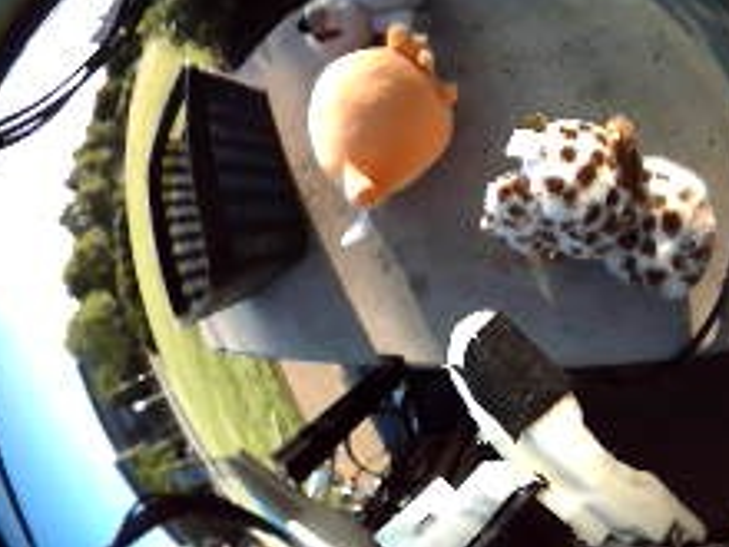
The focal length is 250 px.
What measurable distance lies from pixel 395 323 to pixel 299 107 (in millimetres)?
318

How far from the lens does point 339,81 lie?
0.16m

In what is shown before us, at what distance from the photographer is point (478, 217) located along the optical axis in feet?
0.69

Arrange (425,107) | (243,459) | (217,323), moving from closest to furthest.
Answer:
(425,107)
(243,459)
(217,323)

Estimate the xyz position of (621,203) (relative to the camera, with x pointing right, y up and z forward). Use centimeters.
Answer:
(13.3, 4.3, 8.9)

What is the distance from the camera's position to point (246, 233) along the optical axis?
266 mm

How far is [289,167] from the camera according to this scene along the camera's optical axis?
0.34m

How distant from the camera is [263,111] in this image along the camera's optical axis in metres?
0.34

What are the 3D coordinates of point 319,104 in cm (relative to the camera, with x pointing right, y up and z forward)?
(-3.7, 13.0, 17.5)

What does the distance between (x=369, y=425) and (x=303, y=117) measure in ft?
4.48

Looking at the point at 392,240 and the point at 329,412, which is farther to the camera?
the point at 329,412

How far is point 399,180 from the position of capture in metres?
0.19

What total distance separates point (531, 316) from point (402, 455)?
0.35m

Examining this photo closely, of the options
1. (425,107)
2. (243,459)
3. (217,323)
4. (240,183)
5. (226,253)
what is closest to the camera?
(425,107)

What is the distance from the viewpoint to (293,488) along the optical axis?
28.3 centimetres

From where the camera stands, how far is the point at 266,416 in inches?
80.10

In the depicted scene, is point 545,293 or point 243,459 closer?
point 545,293

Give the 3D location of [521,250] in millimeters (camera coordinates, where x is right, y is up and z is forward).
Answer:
(108, 19, 154)

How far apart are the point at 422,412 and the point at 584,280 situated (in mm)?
447

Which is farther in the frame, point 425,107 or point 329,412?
point 329,412

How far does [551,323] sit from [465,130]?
0.635 feet

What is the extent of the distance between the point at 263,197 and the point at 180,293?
28.8cm

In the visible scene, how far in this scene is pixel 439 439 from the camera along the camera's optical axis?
376 millimetres
